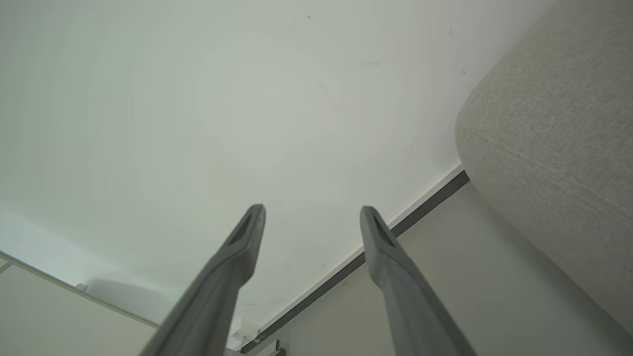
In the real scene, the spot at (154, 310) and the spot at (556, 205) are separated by 114.7 cm, point to point.
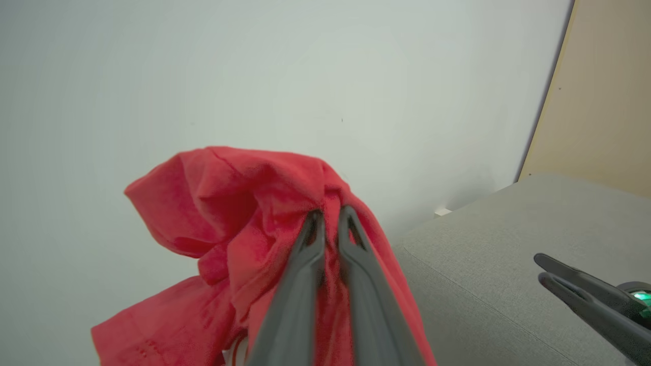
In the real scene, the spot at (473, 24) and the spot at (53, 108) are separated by 105.8 cm, point to point.
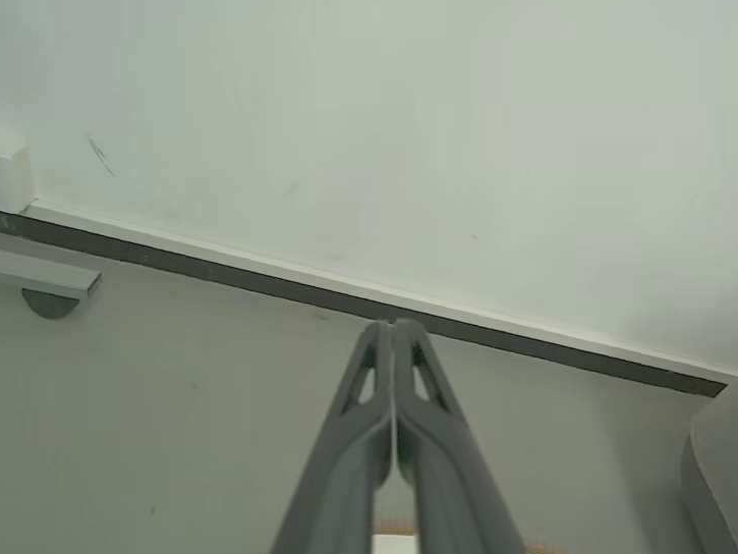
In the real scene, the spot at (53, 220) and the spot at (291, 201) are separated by 32.1 cm, point to point.
